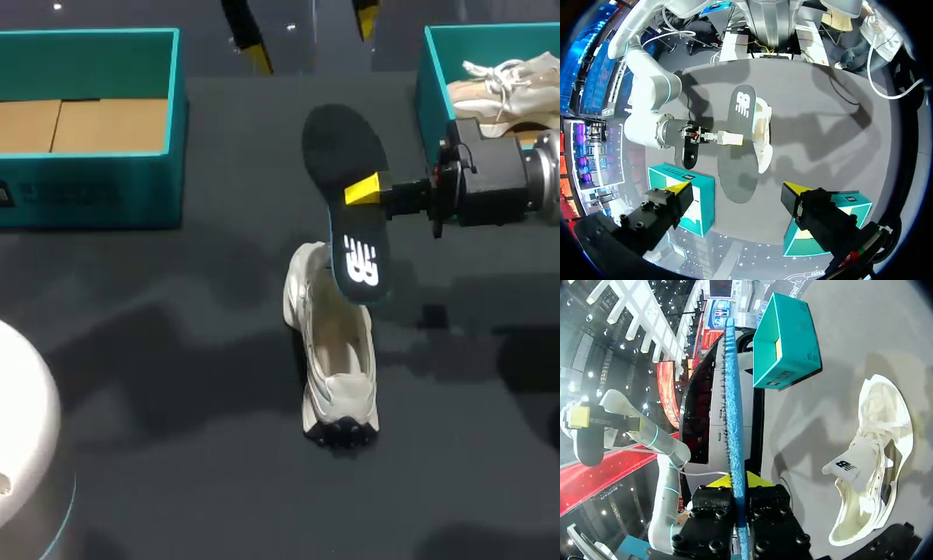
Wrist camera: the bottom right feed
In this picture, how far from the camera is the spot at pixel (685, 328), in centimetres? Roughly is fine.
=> About 614 cm
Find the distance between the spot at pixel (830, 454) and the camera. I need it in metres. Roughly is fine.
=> About 0.33 m
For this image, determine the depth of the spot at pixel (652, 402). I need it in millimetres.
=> About 5900 mm
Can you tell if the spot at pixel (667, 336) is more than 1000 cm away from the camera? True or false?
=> False
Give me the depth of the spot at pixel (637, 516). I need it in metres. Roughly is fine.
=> About 4.10 m
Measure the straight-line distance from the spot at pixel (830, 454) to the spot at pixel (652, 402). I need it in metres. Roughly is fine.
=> About 7.47 m
